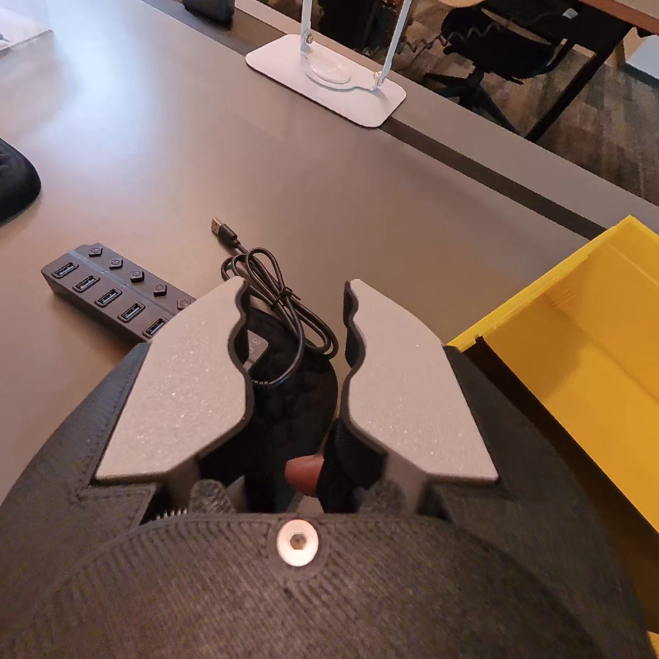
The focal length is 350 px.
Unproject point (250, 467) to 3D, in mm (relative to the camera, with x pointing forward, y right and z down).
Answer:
(213, -50, 82)

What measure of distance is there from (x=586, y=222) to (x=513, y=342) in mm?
289

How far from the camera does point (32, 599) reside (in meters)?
0.046

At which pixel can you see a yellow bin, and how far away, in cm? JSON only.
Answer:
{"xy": [577, 360], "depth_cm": 36.1}

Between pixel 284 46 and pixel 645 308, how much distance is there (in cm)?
58.4

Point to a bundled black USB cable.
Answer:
(278, 293)

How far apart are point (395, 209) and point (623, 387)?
0.282m

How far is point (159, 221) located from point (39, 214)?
96 mm

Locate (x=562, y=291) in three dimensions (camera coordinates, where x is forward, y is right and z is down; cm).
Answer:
(37.8, 23.5, -4.1)

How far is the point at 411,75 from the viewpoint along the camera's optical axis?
7.223ft

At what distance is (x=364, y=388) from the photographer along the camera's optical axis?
0.082m

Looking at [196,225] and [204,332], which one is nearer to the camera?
[204,332]

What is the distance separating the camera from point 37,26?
0.363 meters

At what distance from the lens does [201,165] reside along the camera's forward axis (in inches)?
13.71

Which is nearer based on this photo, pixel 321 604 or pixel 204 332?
pixel 321 604

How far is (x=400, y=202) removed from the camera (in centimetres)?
41.2

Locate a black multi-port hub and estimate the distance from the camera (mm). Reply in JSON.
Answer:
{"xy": [108, 293], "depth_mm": 224}

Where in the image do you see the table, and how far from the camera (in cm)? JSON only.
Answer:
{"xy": [152, 141], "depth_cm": 34.3}

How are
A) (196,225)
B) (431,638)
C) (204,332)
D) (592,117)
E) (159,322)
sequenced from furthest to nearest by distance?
(592,117) > (196,225) > (159,322) > (204,332) > (431,638)

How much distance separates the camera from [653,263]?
32.0 cm

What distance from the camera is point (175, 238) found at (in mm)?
296
